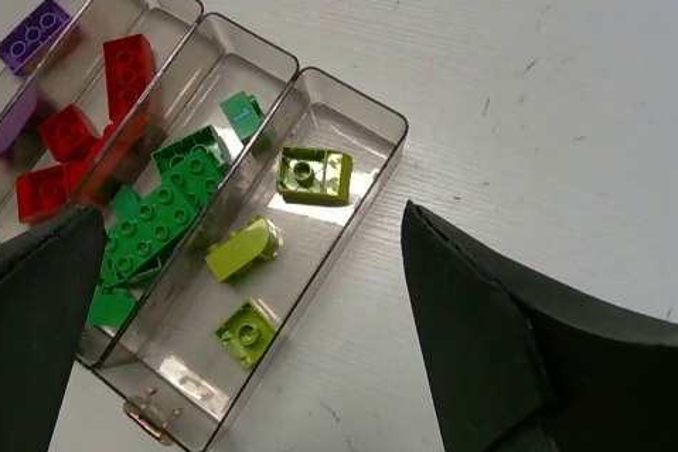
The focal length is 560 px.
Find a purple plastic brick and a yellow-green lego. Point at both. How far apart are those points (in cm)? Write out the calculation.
Purple plastic brick: at (21, 48), depth ≈ 44.3 cm
Yellow-green lego: at (313, 174), depth ≈ 37.7 cm
Difference in the image plane ≈ 25.0 cm
Depth difference = 44.3 - 37.7 = 6.6 cm
Distance = √(difference in the image plane² + depth difference²) = √(25.0² + 6.6²) = 25.9 cm
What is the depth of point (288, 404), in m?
0.357
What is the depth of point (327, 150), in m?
0.373
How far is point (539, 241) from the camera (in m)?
0.360
